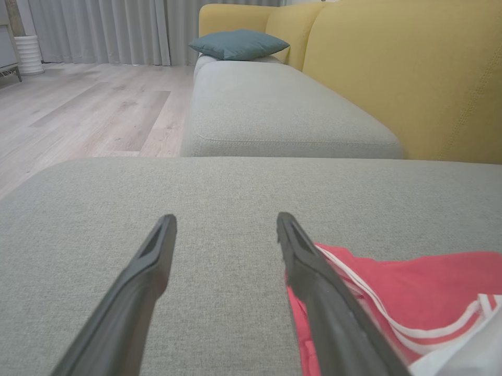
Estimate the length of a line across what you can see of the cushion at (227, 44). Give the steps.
Physical size ≈ 64.8 cm
Opposite edges: (189, 44), (288, 44)
Size in pixels = 288 - 189 = 99 px
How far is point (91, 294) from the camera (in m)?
0.209
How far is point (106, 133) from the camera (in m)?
1.420
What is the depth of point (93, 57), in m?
3.261
